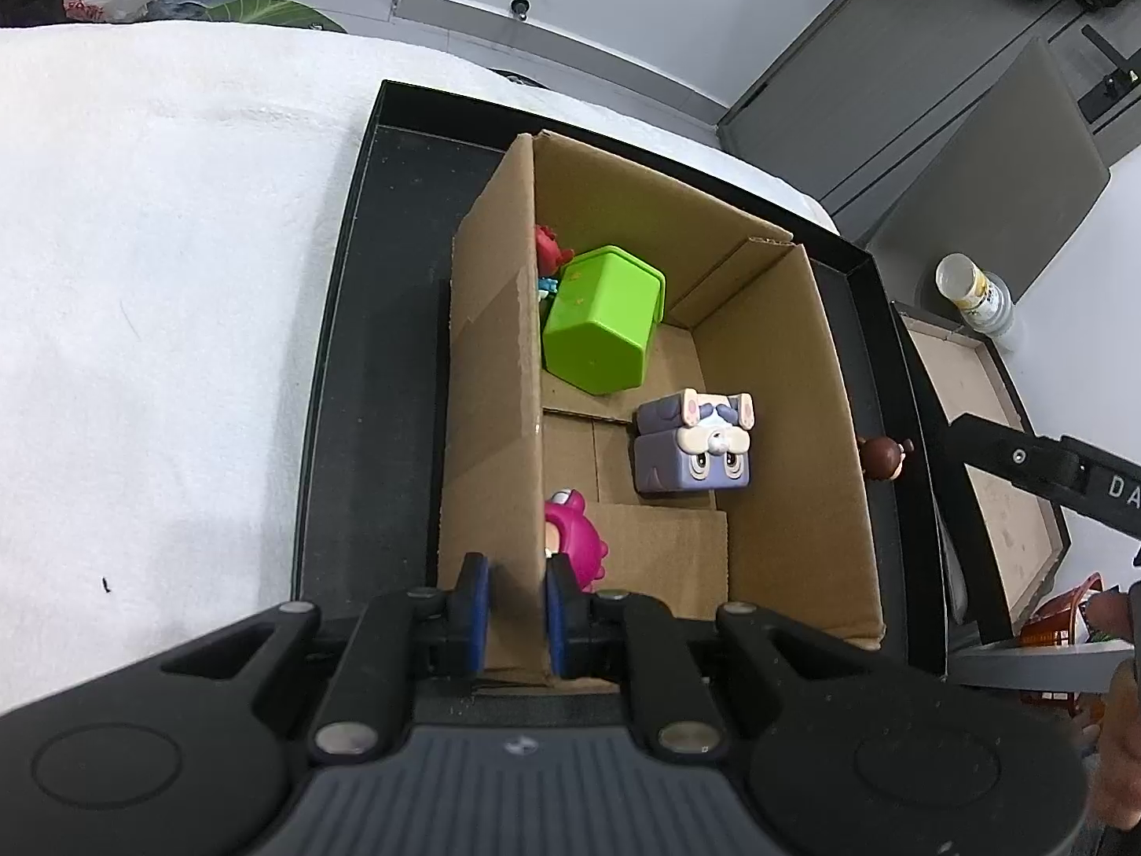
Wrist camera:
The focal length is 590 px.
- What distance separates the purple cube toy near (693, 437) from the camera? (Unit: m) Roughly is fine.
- 0.25 m
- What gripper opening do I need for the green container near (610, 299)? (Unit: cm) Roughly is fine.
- 5 cm
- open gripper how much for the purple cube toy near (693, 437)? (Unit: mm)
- 56 mm
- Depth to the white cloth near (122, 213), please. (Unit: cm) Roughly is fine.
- 23 cm
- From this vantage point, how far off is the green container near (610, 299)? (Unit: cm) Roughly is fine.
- 25 cm
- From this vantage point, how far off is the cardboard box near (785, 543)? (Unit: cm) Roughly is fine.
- 25 cm
